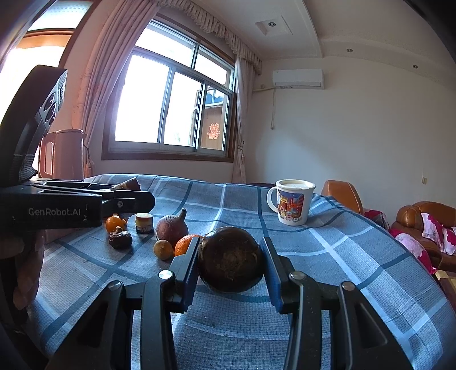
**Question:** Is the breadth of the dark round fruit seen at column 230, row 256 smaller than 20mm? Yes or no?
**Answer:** no

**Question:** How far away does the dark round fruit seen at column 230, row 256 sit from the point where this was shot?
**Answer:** 92mm

